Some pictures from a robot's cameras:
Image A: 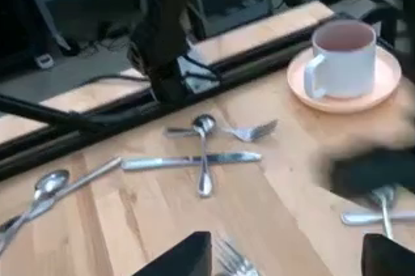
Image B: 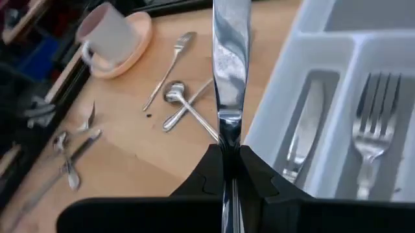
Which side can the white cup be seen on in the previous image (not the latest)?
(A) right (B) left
(A) right
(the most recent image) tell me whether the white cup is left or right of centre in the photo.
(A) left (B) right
(A) left
